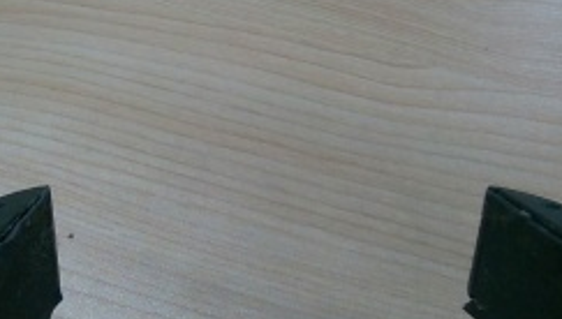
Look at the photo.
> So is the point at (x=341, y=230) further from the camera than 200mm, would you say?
no
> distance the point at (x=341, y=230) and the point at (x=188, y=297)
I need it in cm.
4.6cm
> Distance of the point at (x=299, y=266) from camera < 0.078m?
no
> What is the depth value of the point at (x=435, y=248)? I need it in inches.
5.6in
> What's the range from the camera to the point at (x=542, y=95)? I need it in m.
0.180m
